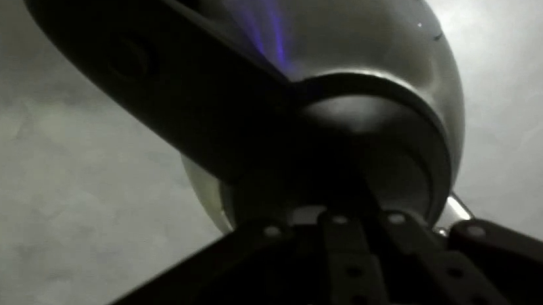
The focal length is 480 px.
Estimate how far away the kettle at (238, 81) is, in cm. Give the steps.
Real size ≈ 13.9 cm
Edges: (66, 56), (464, 115)
Size in the image = √((464 - 66)² + (115 - 56)²) = 402 px
Distance from the camera = focal length · real size / size in the image = 480 · 13.9 / 402 = 16.6 cm
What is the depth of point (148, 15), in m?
0.15
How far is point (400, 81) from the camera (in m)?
0.15
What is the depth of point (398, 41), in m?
0.17
